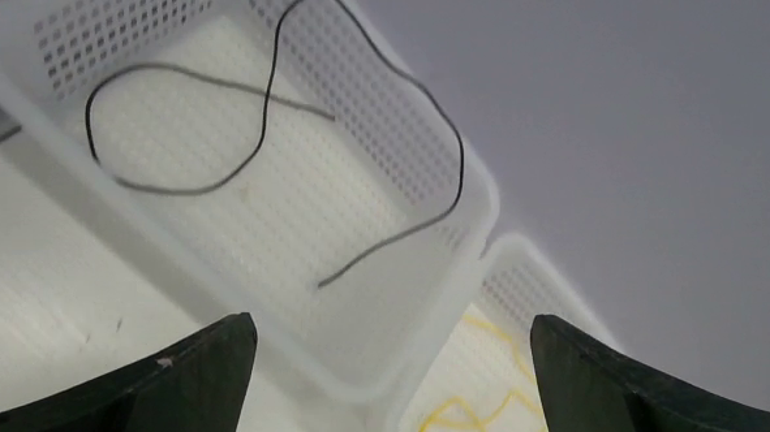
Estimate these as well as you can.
the white perforated plastic basket at (327,188) offset left or right of the jaws:
75 millimetres to the left
the white perforated plastic basket at (327,188) forward distance from tips along the tool axis:
292 millimetres
